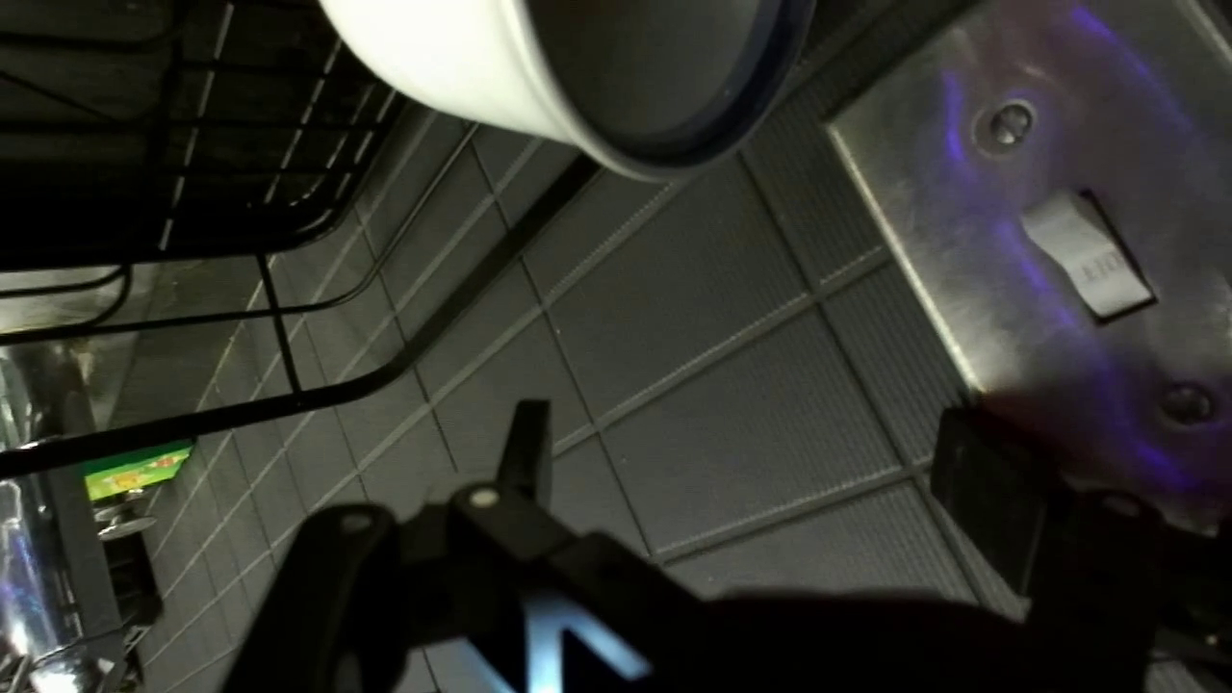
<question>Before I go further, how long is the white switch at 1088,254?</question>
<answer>0.025 m</answer>
